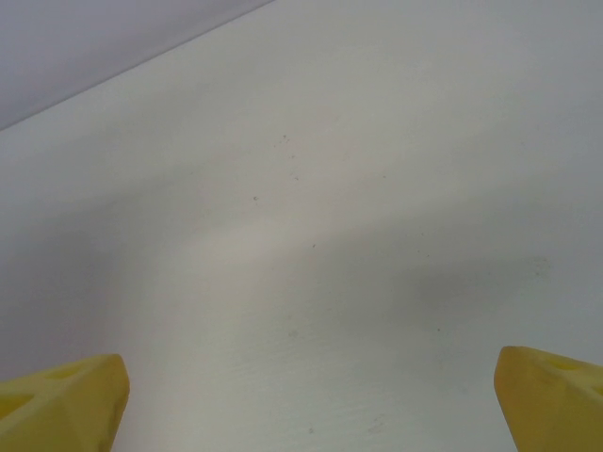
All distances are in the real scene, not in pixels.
line length point (110, 52) to point (33, 159) ... 0.197 meters
line length point (476, 92) to point (458, 252) ... 0.147 meters
line length point (131, 347) to point (392, 374) ... 0.219 meters
